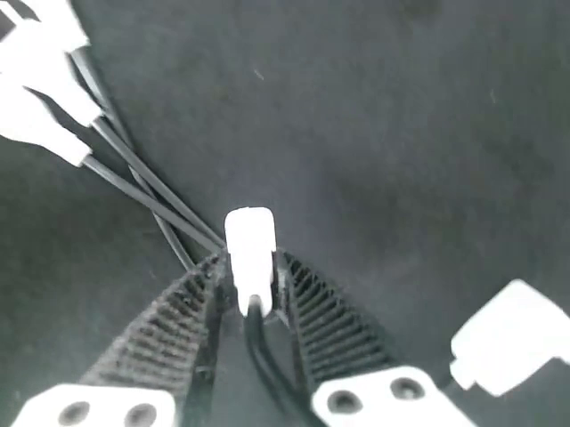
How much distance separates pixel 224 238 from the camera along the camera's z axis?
7.28 inches

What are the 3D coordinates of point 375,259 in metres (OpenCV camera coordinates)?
(0.046, 0.025, 0.196)

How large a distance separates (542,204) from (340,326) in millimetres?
160

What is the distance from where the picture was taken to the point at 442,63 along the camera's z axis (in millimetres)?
182

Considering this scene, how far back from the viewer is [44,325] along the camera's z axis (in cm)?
18.4

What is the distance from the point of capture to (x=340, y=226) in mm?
191

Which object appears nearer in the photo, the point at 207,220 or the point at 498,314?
the point at 207,220

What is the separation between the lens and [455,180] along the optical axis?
0.635 feet

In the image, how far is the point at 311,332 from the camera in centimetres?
9.4

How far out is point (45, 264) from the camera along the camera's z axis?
0.178 metres

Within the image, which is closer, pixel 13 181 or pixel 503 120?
pixel 13 181

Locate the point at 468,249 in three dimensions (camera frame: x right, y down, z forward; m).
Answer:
(0.093, 0.021, 0.201)

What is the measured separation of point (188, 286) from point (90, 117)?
0.312ft

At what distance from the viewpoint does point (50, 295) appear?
0.595 feet

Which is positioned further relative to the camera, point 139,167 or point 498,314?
point 498,314

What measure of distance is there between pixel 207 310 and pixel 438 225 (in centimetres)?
13.6

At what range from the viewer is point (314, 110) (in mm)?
180

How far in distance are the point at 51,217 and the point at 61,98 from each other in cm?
5.1

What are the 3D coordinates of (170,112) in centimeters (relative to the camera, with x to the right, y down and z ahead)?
(-4.7, -4.1, 17.3)

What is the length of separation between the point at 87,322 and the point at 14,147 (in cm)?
8.2

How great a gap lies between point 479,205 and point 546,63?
72 mm
